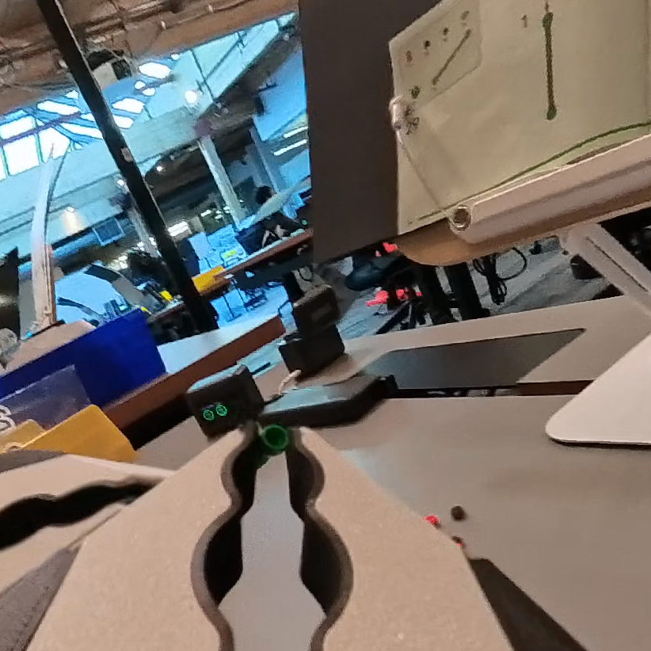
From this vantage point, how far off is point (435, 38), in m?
Point (435, 38) sits about 0.377 m away.
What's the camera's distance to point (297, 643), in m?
0.280 m.
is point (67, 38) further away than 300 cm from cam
no
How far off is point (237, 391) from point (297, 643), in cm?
44.7 cm or so.
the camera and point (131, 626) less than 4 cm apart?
no
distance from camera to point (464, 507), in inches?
Estimated at 13.7 in.
